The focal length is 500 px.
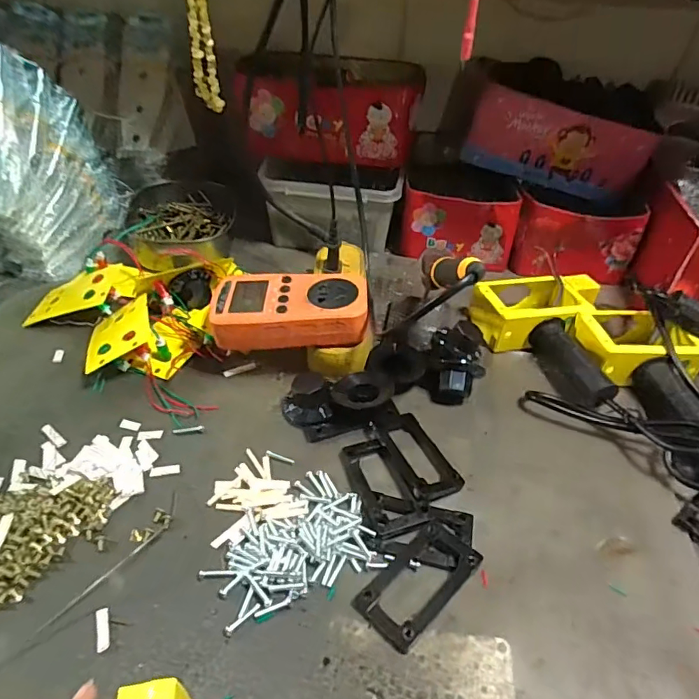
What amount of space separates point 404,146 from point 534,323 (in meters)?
0.275

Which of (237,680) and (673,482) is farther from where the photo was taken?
(673,482)

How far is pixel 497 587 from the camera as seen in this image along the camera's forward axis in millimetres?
310

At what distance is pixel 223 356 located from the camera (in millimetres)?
451

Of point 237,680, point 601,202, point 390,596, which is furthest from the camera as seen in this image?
point 601,202

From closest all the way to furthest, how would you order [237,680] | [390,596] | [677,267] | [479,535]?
1. [237,680]
2. [390,596]
3. [479,535]
4. [677,267]

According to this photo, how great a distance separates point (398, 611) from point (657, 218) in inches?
19.01

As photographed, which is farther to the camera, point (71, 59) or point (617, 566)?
point (71, 59)

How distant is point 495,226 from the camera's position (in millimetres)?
565

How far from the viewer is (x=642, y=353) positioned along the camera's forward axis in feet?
1.404

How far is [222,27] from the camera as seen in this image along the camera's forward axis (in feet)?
1.945

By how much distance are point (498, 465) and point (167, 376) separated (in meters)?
0.286

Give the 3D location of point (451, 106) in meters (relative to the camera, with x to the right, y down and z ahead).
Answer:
(0.139, -0.331, 0.688)

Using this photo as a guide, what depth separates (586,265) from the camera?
22.96 inches

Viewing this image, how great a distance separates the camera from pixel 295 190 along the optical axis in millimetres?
574

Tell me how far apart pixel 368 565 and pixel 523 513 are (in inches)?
4.66

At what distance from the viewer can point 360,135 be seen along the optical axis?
1.939ft

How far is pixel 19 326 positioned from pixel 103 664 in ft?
1.104

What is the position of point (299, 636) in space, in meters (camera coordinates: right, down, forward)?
(-0.028, 0.163, 0.282)

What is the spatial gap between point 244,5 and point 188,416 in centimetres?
48.9

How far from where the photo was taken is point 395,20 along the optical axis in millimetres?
624

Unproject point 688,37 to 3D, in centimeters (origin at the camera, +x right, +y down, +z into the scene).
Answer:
(41.0, -37.7, 60.9)

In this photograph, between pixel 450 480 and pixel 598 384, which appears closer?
pixel 450 480
